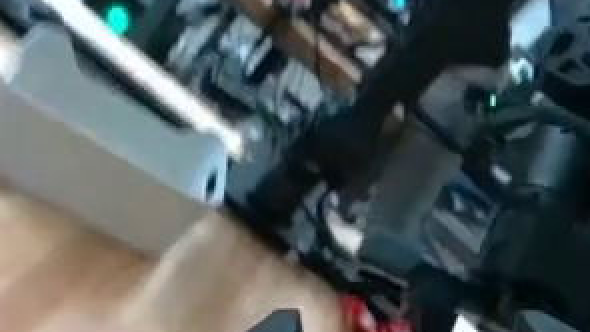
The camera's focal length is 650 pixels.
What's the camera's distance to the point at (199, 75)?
278.7 cm
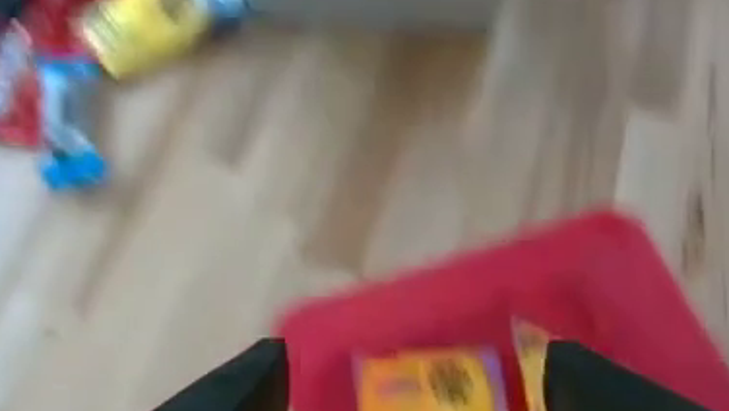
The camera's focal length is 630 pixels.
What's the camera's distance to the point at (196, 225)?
36.6 cm
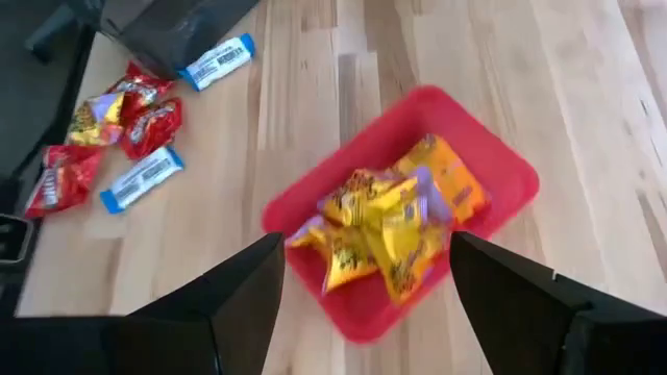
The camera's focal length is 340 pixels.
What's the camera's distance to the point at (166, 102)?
37.1 cm
